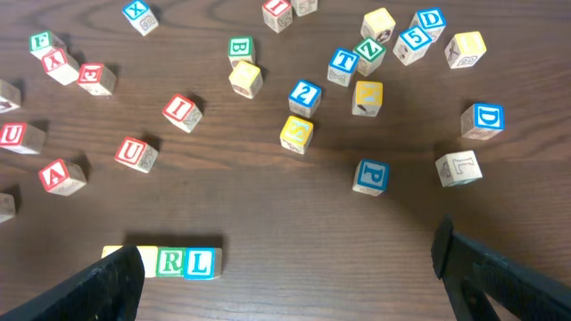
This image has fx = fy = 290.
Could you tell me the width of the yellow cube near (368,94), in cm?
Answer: 3.2
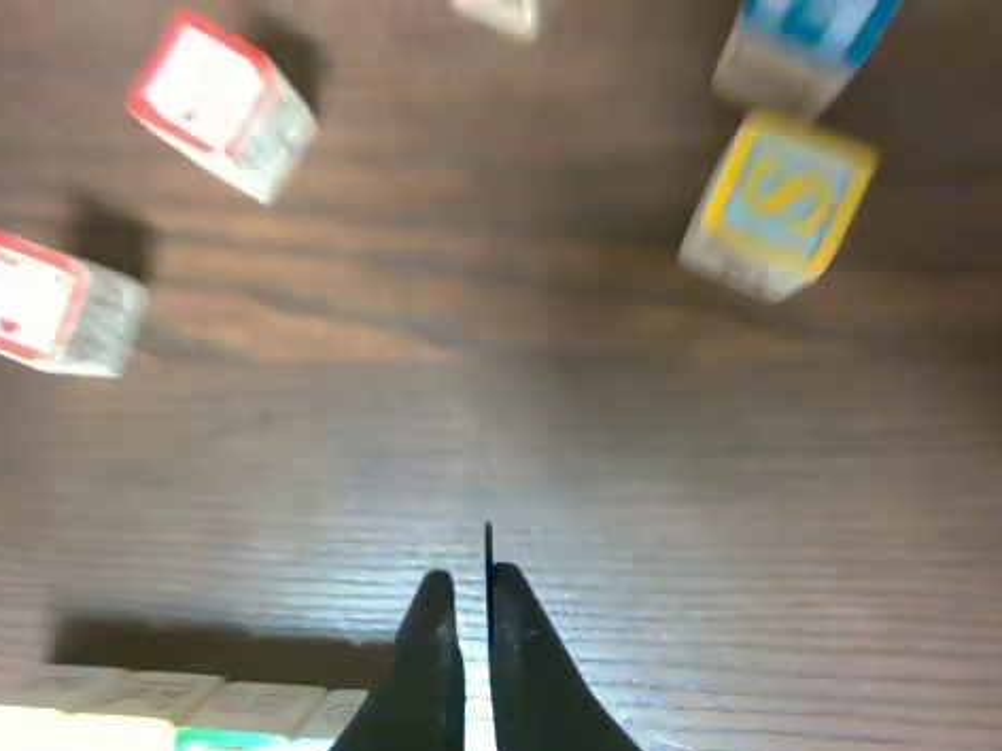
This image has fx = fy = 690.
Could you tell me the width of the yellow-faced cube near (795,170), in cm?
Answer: 3.1
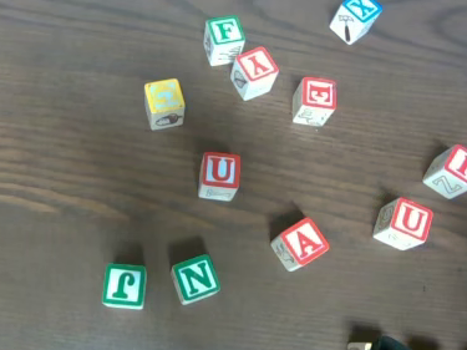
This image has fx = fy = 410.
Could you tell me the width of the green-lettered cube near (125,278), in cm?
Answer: 3.0
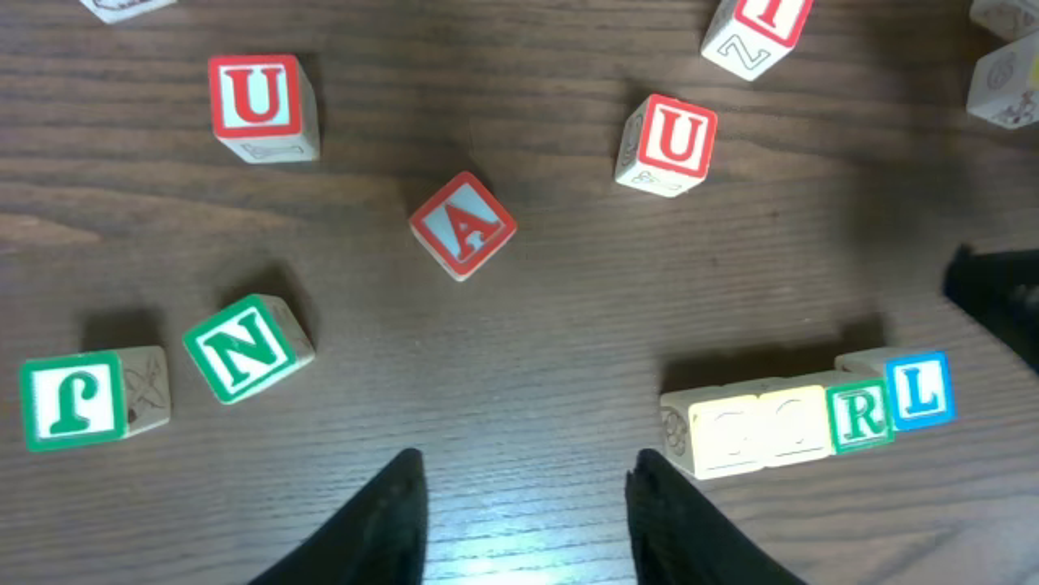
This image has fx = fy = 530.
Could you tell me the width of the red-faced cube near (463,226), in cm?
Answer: 3.0
